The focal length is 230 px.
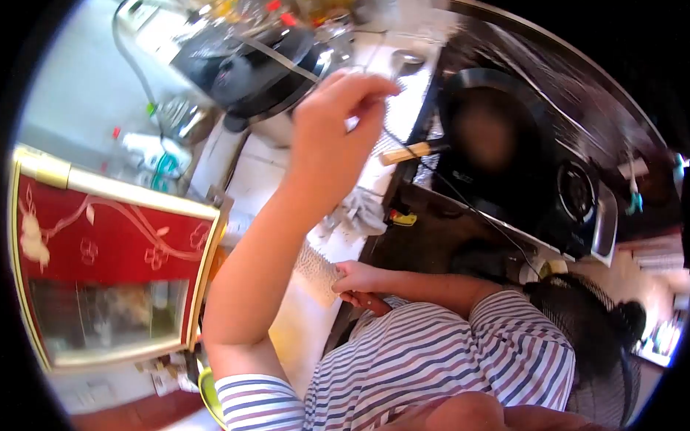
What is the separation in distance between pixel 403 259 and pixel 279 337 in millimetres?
966

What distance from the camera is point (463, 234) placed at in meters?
1.174

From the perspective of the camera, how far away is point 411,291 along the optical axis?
0.374m

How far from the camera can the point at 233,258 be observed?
7.57 inches

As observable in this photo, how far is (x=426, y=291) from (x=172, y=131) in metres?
0.741

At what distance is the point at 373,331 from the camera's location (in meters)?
0.309

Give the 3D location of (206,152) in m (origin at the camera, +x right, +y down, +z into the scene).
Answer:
(-0.421, -0.191, 0.576)

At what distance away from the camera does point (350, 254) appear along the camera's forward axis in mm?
528

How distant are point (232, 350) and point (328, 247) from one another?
36.2 cm

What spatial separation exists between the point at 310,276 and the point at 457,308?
287 millimetres

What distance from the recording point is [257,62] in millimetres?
364

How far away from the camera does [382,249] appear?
4.378 feet

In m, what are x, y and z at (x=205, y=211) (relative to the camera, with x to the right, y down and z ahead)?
(-0.305, -0.011, 0.426)

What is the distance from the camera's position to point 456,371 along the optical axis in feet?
0.526

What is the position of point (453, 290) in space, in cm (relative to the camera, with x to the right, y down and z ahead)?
(19.1, 13.3, 35.1)

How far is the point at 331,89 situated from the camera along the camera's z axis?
13.5 cm
